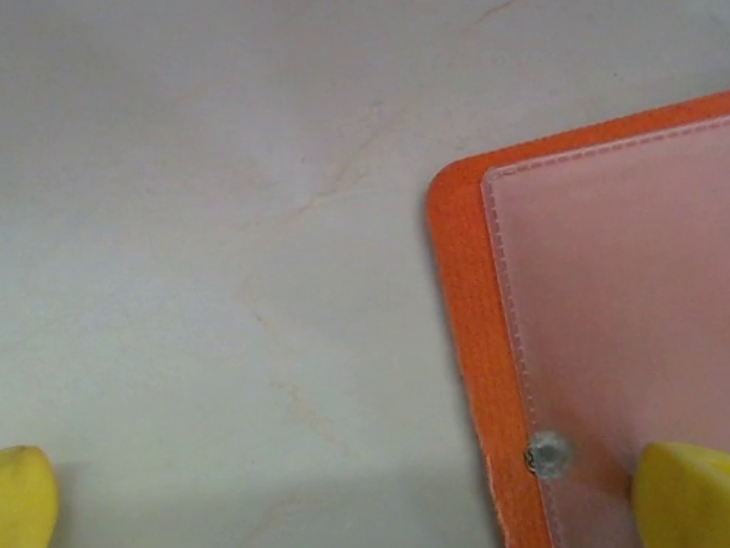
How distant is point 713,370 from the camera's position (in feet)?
0.337

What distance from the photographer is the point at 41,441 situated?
3.87 inches

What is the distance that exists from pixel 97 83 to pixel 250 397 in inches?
2.42

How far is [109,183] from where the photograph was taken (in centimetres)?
9.9

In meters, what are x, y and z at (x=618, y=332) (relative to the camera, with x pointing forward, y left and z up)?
(0.102, -0.043, -0.010)

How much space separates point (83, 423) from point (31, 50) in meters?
0.066

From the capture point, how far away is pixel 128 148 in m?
0.099

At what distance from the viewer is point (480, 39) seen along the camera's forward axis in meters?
0.101

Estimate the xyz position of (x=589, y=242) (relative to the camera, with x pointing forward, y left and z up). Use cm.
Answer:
(10.1, -3.8, 0.5)

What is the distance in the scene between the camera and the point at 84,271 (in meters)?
0.099

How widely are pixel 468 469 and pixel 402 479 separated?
12 millimetres

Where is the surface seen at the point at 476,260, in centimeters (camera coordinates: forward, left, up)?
(10.0, -1.9, 0.2)

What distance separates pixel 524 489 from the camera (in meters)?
0.101

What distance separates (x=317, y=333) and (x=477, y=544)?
4.6 centimetres

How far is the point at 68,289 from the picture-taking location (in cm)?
9.8

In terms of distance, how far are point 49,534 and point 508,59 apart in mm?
111

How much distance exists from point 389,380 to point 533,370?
2.5 centimetres

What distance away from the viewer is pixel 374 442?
0.101 meters
